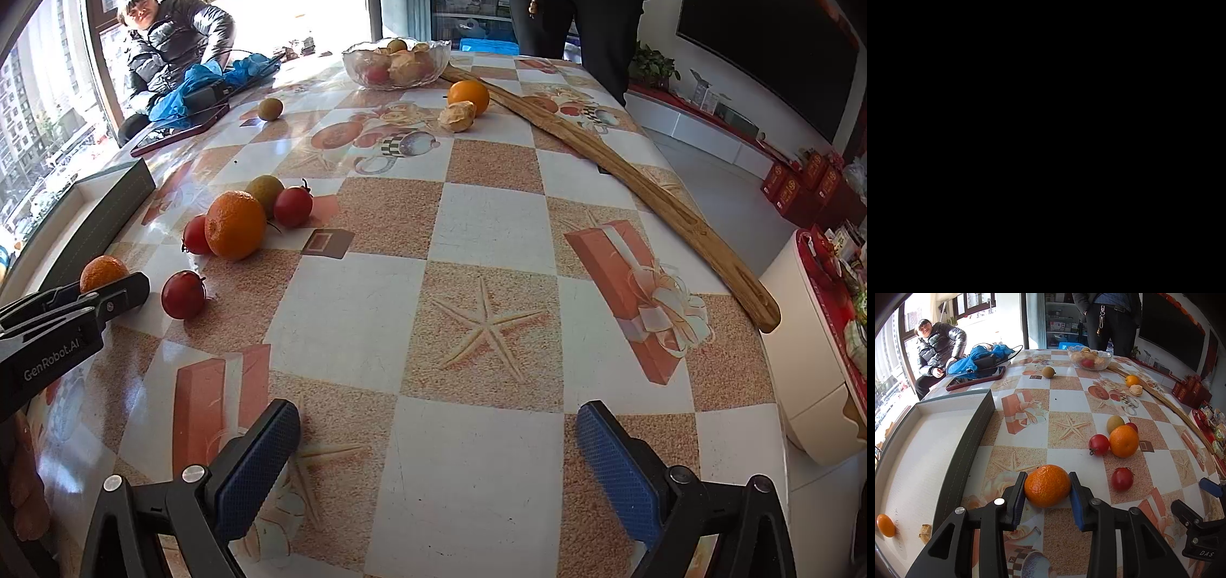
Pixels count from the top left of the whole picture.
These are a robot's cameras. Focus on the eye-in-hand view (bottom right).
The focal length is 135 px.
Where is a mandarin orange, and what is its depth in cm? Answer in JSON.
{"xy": [1047, 485], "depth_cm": 9.0}
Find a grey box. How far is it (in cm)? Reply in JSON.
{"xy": [967, 444], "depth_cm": 12.3}
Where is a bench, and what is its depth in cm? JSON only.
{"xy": [1067, 396], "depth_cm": 21.7}
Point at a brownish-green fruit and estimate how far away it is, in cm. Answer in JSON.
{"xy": [1115, 424], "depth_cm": 15.0}
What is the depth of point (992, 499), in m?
0.11
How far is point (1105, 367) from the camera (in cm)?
29.3
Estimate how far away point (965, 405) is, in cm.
19.0
